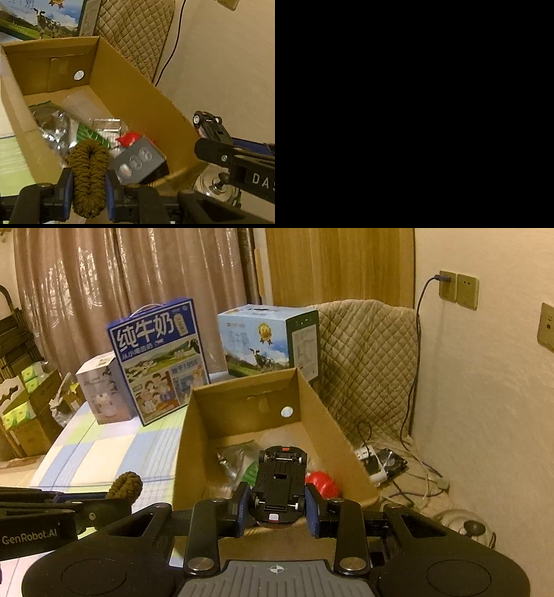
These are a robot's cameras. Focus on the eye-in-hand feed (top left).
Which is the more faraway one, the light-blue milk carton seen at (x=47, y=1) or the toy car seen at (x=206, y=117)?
Looks like the light-blue milk carton.

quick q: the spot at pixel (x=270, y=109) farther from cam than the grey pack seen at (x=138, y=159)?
yes

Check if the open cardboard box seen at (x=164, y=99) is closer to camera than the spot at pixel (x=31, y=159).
no

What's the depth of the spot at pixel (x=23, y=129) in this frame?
The spot at pixel (x=23, y=129) sits about 0.327 m away.

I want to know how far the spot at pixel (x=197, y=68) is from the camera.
Depth: 0.936 m.

